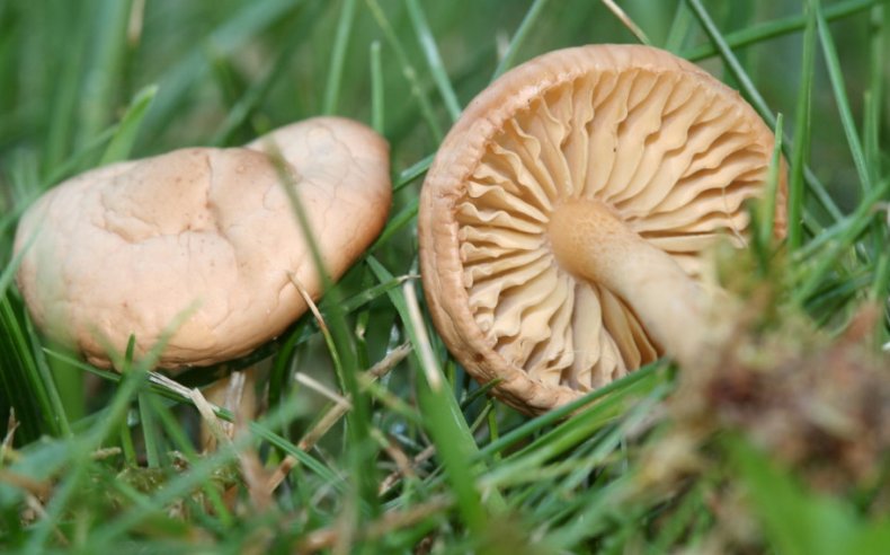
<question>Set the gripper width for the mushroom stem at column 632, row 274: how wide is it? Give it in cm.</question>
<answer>My estimate is 0.6cm.</answer>
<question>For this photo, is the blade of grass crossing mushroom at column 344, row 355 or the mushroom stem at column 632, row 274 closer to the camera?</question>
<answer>The blade of grass crossing mushroom is in front.</answer>
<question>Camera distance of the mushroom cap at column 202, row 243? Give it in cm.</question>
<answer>Somewhere near 15.8cm.</answer>
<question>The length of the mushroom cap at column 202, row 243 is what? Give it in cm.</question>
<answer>4.0cm end to end.</answer>
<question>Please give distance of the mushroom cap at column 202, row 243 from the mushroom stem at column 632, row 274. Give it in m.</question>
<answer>Just about 0.045m.</answer>
